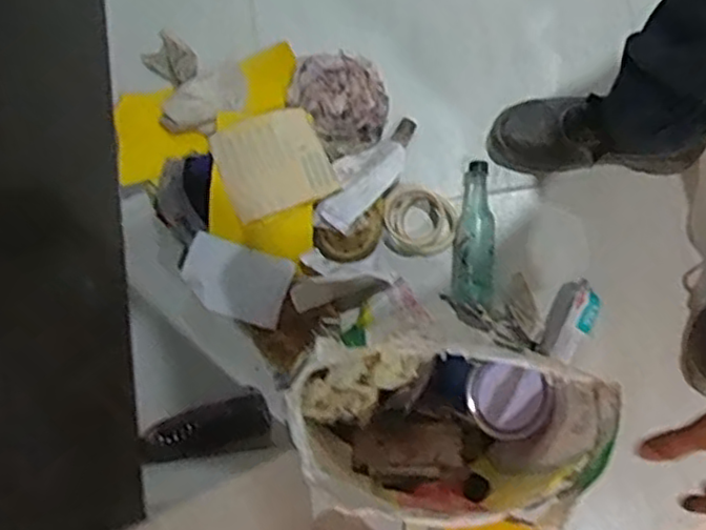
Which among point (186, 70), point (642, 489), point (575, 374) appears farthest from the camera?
point (186, 70)

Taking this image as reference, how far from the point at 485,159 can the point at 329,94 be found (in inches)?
10.73

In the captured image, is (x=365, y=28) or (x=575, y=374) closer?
(x=575, y=374)

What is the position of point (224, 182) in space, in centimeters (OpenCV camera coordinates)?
(-20.0, -12.8, 109.9)

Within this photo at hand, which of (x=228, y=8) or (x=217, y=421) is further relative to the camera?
(x=228, y=8)

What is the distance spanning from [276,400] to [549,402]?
0.441 meters

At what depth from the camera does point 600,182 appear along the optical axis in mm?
1099

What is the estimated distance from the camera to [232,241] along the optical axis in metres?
1.079

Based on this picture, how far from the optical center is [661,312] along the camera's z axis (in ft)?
3.500

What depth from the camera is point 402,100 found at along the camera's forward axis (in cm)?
114.1

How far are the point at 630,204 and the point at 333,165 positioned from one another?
467 millimetres

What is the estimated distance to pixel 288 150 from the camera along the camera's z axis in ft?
3.602

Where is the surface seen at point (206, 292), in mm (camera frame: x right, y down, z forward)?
(-222, 42, 1069)

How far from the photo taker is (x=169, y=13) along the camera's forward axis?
47.01 inches

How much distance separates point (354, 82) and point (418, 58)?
12.0 cm

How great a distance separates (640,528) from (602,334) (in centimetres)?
28.2

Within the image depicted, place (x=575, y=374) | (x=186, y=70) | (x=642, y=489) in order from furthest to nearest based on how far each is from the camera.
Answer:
(x=186, y=70) > (x=642, y=489) > (x=575, y=374)

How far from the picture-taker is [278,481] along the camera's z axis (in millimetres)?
1048

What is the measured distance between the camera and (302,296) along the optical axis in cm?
101.4

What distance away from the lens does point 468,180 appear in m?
1.108

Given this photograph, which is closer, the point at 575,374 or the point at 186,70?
the point at 575,374

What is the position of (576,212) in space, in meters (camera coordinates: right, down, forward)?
(0.349, -0.081, 1.104)

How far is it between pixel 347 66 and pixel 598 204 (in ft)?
1.510
